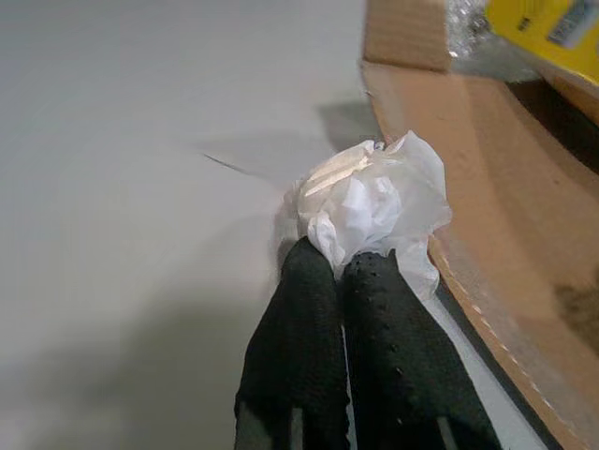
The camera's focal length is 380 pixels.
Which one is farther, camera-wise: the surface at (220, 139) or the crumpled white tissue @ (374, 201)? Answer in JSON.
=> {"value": "surface at (220, 139)"}
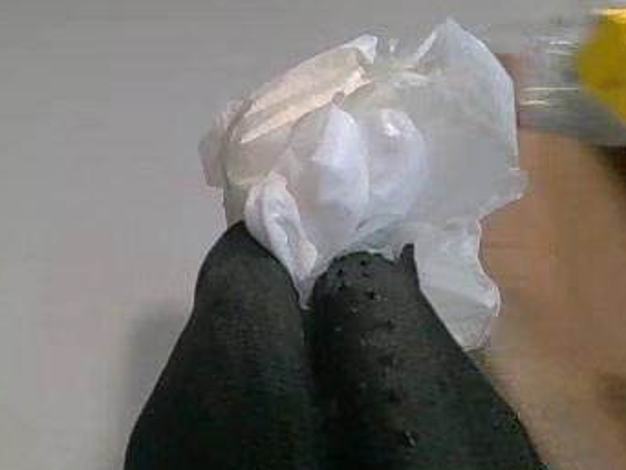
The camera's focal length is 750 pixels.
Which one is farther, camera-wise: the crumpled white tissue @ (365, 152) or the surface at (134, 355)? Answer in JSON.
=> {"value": "surface at (134, 355)"}
